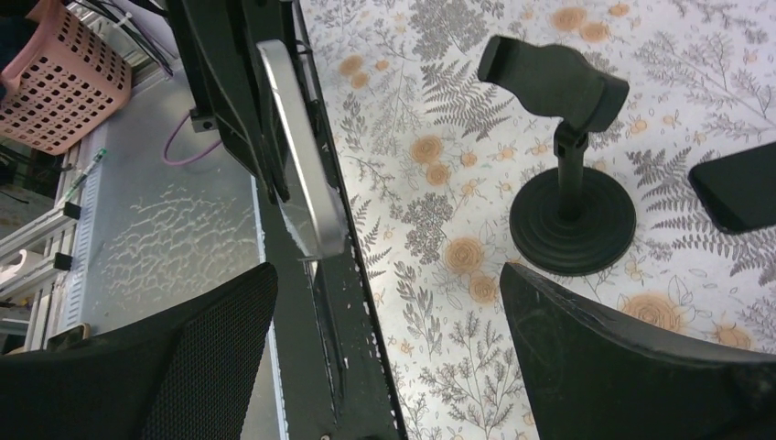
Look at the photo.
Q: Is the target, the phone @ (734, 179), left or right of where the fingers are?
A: right
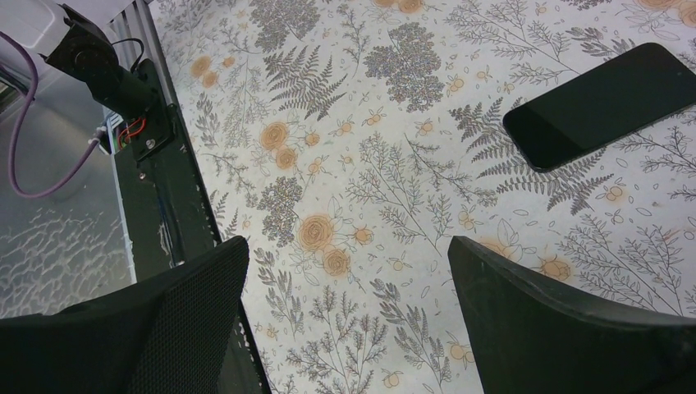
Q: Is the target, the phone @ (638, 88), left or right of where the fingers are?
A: right
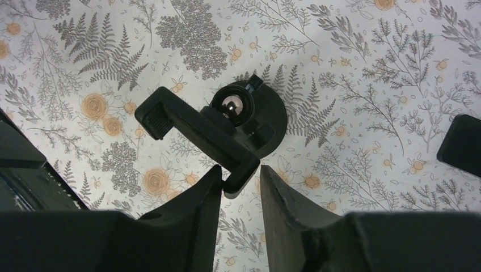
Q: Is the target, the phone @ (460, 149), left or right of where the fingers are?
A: right
